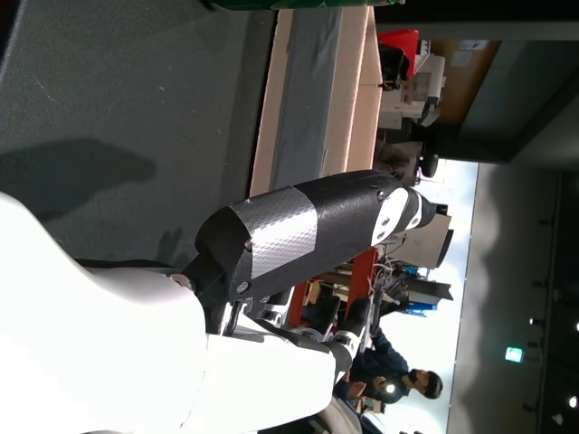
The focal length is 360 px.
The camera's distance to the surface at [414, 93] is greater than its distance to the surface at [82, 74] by three hundred seventy-seven centimetres.
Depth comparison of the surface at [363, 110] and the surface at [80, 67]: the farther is the surface at [363, 110].
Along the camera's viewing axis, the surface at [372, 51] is forty-one centimetres out.
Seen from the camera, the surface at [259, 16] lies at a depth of thirty-three centimetres.
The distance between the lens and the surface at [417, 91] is three hundred ninety-two centimetres.
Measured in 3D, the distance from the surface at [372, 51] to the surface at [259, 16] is fifteen centimetres.
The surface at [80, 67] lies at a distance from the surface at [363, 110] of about forty-one centimetres.
